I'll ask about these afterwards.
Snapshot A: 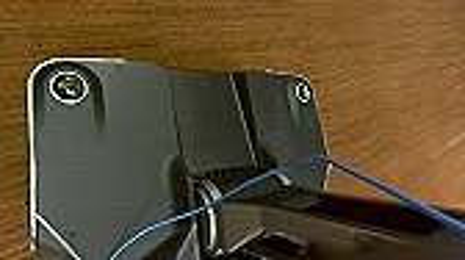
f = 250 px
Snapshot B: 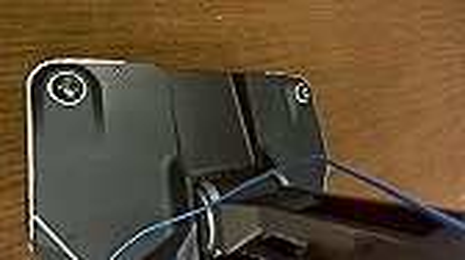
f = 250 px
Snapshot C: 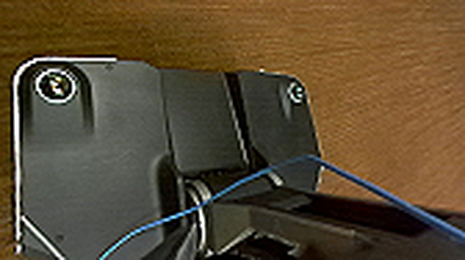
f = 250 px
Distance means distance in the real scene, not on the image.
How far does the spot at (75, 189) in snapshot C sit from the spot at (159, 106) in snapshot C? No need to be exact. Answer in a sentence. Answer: A string stretched from the spot at (159, 106) in snapshot C to the spot at (75, 189) in snapshot C would measure 0.20 metres.
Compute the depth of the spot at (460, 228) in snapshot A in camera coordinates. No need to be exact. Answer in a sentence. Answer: Seen from the camera, the spot at (460, 228) in snapshot A lies at a depth of 0.14 metres.
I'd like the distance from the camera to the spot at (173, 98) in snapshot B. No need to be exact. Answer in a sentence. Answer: The depth of the spot at (173, 98) in snapshot B is 0.55 metres.
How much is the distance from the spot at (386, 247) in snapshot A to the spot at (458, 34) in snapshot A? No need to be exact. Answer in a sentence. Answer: Between the spot at (386, 247) in snapshot A and the spot at (458, 34) in snapshot A, the distance is 1.96 metres.
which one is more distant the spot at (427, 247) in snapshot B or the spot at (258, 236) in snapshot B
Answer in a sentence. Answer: Of the spot at (427, 247) in snapshot B and the spot at (258, 236) in snapshot B, the camera is farther from the spot at (258, 236) in snapshot B.
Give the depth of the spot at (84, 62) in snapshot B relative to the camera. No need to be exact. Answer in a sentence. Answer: The spot at (84, 62) in snapshot B appears at a camera distance of 0.44 metres.
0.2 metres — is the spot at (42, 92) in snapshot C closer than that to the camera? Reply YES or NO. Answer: NO
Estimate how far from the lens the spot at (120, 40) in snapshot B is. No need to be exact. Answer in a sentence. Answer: The depth at the spot at (120, 40) in snapshot B is 0.63 metres.
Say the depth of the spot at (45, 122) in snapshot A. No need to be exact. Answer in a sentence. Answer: The camera is separated from the spot at (45, 122) in snapshot A by 0.39 metres.
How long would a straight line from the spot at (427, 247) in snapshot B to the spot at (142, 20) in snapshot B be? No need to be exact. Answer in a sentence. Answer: The estimated distance from the spot at (142, 20) in snapshot B to the spot at (427, 247) in snapshot B is 0.80 metres.
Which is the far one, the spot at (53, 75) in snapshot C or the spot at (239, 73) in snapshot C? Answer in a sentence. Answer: Comparing the spot at (239, 73) in snapshot C and the spot at (53, 75) in snapshot C, the more distant object is the spot at (239, 73) in snapshot C.
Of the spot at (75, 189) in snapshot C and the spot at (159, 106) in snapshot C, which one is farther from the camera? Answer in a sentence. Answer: From the camera's viewpoint, the farther of the spot at (159, 106) in snapshot C and the spot at (75, 189) in snapshot C is the spot at (159, 106) in snapshot C.
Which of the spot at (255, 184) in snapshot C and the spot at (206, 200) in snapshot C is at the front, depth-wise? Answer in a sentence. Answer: The spot at (255, 184) in snapshot C and the spot at (206, 200) in snapshot C differ in depth, and the closer of them is the spot at (206, 200) in snapshot C.
